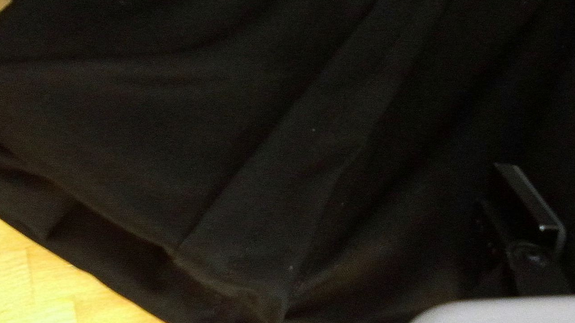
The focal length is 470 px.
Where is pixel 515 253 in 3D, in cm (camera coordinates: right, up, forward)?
(5.4, -2.2, 10.8)

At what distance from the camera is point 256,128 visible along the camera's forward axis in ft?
0.687

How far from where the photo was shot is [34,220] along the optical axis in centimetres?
23.0

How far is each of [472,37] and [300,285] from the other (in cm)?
13.7

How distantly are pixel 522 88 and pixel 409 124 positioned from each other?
0.161ft

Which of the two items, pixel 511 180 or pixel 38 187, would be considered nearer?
pixel 511 180

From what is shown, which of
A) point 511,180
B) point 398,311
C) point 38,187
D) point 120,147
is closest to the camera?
point 511,180

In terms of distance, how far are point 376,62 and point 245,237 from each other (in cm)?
10.1

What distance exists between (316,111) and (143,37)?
0.083 meters

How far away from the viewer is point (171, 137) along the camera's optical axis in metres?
0.202

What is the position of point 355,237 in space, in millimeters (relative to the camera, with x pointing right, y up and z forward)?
(27, -30, 185)

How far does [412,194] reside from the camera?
0.617ft

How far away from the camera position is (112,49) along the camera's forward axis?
0.210 m

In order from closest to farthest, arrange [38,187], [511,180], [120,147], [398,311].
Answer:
[511,180], [398,311], [120,147], [38,187]

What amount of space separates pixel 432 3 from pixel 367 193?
0.342 feet

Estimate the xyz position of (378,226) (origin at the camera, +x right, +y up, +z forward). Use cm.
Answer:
(3.6, -2.6, 18.5)

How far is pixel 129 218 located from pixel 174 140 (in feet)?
0.119

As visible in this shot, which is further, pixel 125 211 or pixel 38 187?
pixel 38 187

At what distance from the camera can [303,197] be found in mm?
195

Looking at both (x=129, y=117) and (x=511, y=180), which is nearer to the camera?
(x=511, y=180)

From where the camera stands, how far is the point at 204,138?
20.5cm

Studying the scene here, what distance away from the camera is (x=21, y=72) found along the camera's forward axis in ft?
0.641

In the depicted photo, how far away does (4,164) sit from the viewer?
22.1cm
